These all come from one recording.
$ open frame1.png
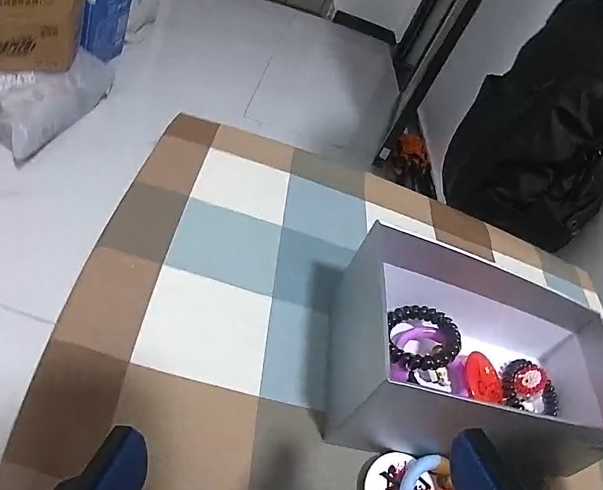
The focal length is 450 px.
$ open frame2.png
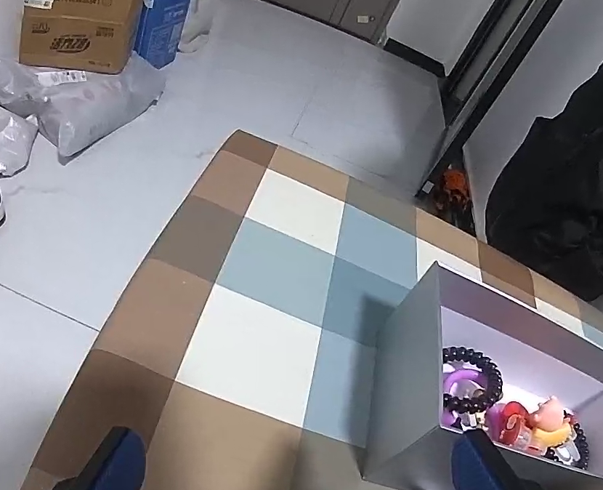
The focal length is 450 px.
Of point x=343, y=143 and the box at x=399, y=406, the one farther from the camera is point x=343, y=143.
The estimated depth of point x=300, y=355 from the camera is 22.5 centimetres.
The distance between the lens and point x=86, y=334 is 62.8 centimetres.
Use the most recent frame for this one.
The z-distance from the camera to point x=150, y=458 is 15.9 centimetres.
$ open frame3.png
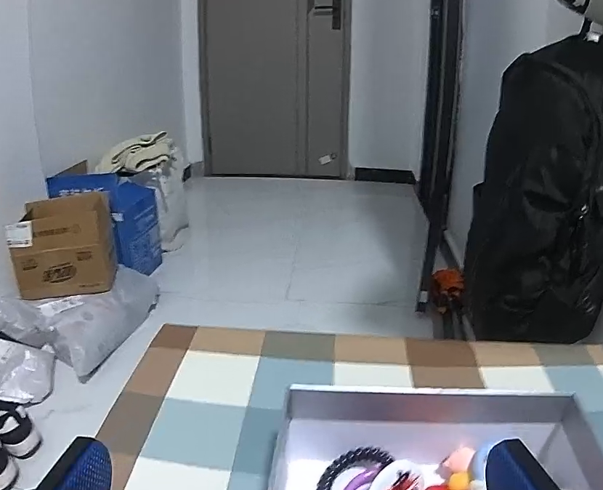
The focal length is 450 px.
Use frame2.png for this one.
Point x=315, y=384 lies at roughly 21.6 centimetres from the camera.
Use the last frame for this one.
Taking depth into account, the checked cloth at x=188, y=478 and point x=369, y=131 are 241.3 centimetres apart.
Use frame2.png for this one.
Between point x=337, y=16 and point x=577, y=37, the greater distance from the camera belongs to point x=337, y=16.
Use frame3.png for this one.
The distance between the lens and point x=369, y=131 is 247.8 centimetres.
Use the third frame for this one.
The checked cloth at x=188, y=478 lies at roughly 24.3 centimetres from the camera.
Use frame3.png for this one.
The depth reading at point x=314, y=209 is 208.1 centimetres.
